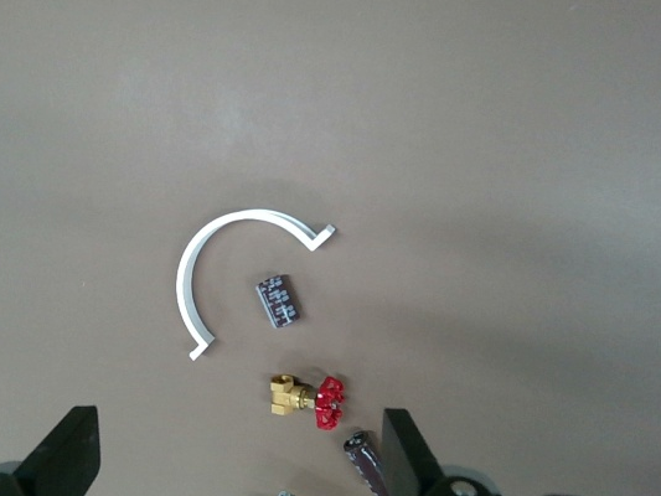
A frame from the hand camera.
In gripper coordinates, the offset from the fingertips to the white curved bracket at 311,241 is 4.9cm right, 4.8cm up and 29.6cm forward.
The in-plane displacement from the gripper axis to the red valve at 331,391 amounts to 6.9cm right and 9.7cm down.
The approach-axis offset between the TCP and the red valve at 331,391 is 29.2cm.
